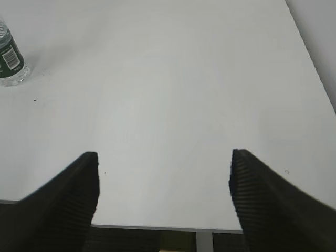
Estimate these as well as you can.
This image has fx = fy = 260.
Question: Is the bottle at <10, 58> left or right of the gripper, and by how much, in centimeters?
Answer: Just about 23.7 cm left.

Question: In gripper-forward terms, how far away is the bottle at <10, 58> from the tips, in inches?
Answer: Estimated 12.3 in.

